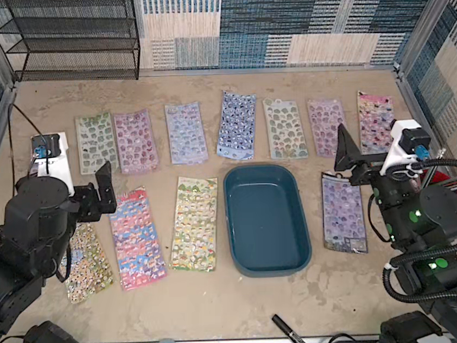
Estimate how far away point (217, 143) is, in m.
1.063
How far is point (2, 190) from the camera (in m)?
0.982
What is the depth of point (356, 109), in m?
1.129
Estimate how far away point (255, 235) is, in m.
0.906
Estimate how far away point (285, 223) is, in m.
0.928
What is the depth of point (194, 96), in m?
1.177
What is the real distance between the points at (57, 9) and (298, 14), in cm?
65.2
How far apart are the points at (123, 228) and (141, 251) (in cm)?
6.7
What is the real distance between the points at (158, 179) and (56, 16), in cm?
52.3
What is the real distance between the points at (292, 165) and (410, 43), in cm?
53.7
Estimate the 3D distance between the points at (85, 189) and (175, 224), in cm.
38.4
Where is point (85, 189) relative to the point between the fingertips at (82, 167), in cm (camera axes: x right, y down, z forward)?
3.2, 1.8, -10.5
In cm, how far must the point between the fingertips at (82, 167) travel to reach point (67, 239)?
16.5
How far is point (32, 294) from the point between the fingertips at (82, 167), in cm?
24.4
